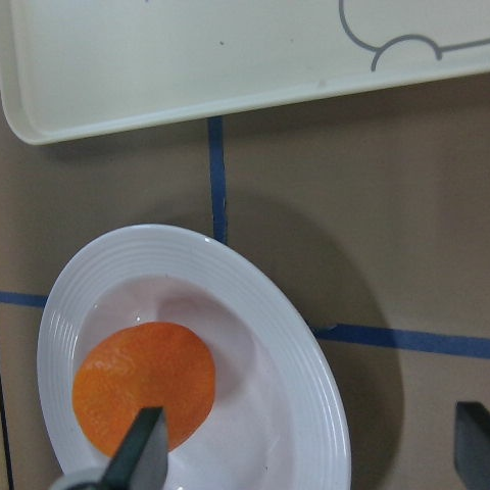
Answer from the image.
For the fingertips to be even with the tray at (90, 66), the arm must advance 163 mm.
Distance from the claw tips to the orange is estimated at 97 mm.
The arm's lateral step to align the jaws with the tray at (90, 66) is 130 mm left.
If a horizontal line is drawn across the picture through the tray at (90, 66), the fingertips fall below it.
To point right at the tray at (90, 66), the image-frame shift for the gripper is up.
